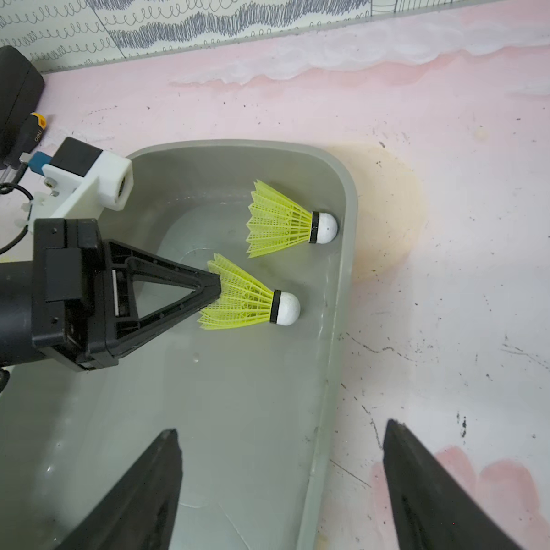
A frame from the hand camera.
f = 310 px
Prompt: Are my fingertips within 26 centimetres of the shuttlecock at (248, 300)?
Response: yes

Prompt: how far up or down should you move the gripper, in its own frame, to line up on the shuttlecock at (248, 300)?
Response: 4.2 centimetres down

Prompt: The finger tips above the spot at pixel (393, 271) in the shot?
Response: no

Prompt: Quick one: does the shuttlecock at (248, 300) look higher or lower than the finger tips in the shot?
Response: higher

